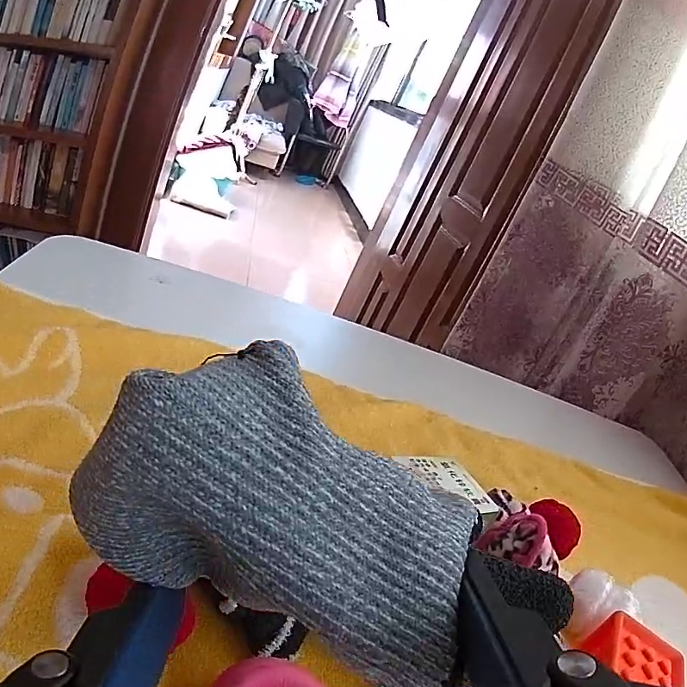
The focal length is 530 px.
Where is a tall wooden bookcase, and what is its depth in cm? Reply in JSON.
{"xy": [140, 4], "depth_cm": 94.1}
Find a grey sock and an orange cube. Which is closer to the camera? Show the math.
Grey sock: pixel (217, 475), depth ≈ 9.1 cm
Orange cube: pixel (642, 658), depth ≈ 19.8 cm
Compare the depths: 9.1 < 19.8
Answer: grey sock
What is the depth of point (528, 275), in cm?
81.5
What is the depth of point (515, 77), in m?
0.995
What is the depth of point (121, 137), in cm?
127.9
